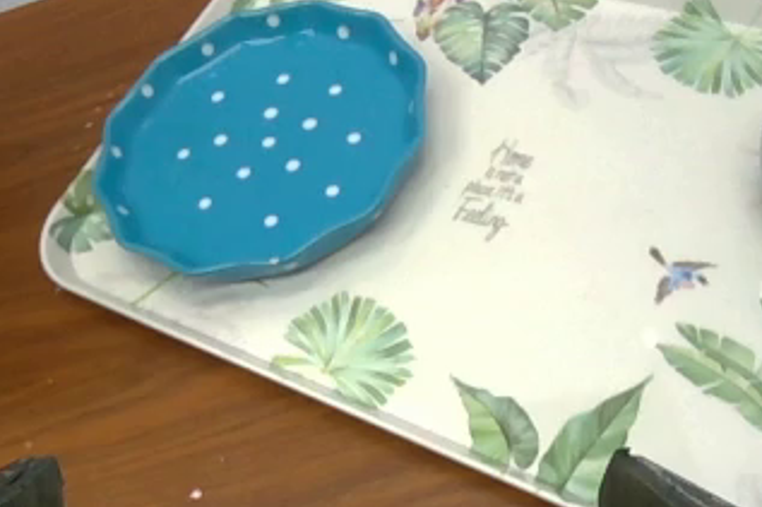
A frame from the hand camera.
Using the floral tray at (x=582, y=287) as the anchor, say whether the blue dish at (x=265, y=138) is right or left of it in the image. left
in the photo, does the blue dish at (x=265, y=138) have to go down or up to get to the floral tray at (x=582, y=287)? down
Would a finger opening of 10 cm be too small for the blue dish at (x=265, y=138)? yes
